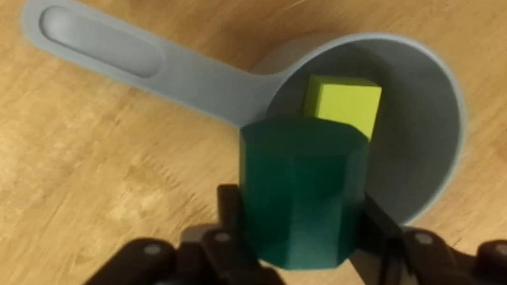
6 cm: is the green block near [304, 194] wider than that?
no
Given the green block near [304, 194] and the gray pot near [455, 114], return the one farther from the camera.
gray pot
